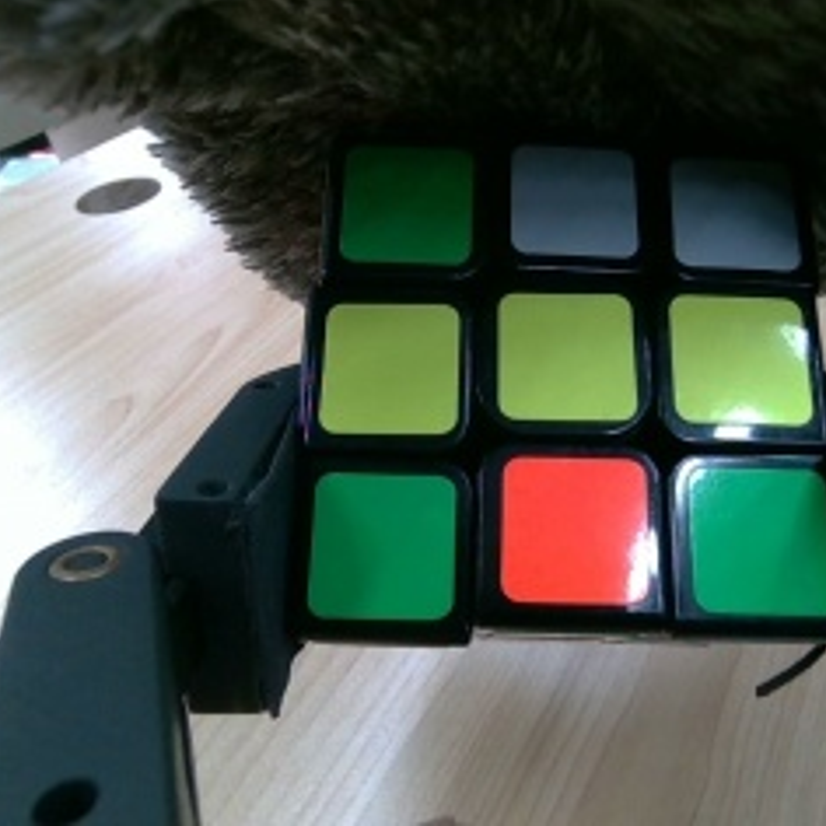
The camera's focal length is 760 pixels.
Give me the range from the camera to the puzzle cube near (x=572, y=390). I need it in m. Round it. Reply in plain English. The puzzle cube near (x=572, y=390) appears at a camera distance of 0.09 metres.
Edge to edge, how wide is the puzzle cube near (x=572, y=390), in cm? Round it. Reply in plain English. The estimated width of the puzzle cube near (x=572, y=390) is 6 centimetres.
